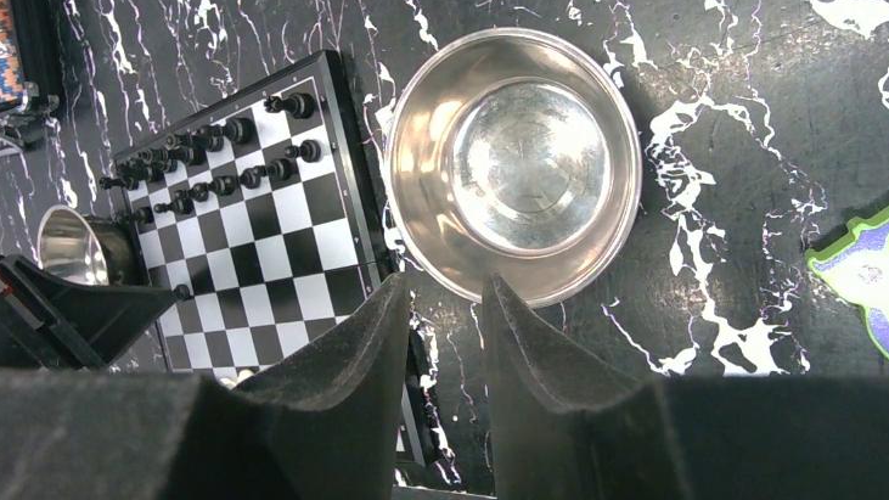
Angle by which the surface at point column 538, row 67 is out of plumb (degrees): 24
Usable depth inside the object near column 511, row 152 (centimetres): 3.9
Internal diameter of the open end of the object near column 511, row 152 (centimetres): 13.0
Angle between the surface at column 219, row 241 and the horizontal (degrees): 0
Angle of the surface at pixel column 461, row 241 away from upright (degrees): 28
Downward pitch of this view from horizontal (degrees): 57
